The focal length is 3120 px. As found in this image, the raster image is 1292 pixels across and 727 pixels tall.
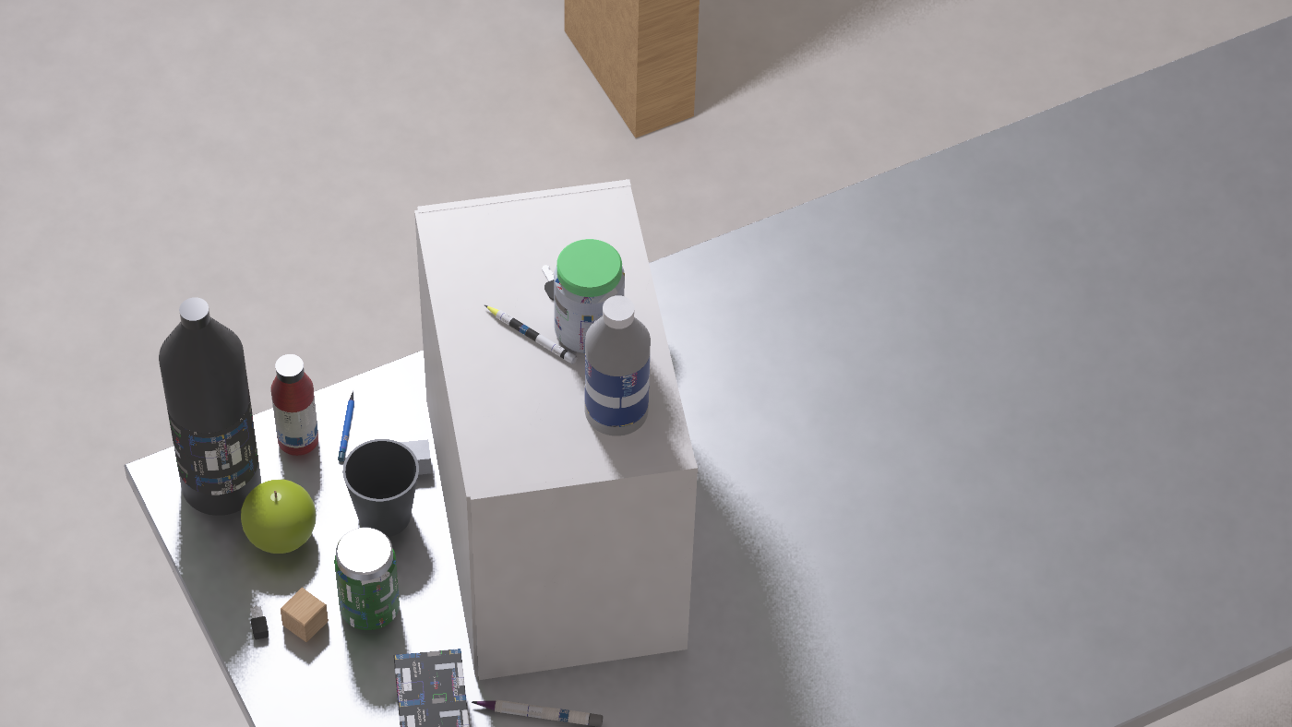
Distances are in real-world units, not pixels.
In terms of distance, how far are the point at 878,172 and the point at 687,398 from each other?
56.67 inches

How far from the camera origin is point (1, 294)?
4.698 meters

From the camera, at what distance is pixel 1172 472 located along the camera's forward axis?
11.365ft

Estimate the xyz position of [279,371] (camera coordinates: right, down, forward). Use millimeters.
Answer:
(-394, 8, 3355)

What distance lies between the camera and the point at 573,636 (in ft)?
10.667

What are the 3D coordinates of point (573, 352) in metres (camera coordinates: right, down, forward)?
(-0.073, -0.011, 3.126)

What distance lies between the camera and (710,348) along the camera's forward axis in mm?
3555

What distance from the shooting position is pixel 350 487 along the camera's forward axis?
332.5 cm

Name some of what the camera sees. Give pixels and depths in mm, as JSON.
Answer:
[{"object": "jar", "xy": [366, 578], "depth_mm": 3239}, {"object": "bottle", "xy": [294, 407], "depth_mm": 3383}]

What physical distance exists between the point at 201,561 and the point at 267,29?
1830 millimetres

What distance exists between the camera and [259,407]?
4.583 meters

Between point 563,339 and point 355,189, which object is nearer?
point 563,339

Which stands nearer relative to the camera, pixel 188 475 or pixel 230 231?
pixel 188 475

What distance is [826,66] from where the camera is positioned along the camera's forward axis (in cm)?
500.7

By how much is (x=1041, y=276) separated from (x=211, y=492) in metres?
0.992

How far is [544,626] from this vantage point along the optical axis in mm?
3227

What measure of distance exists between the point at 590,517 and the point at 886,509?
472mm

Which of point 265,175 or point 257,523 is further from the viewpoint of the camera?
point 265,175
